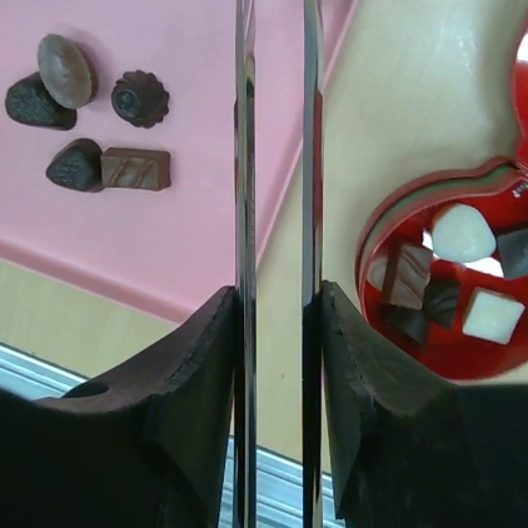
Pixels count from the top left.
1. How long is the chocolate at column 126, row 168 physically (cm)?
Around 3.5 centimetres.
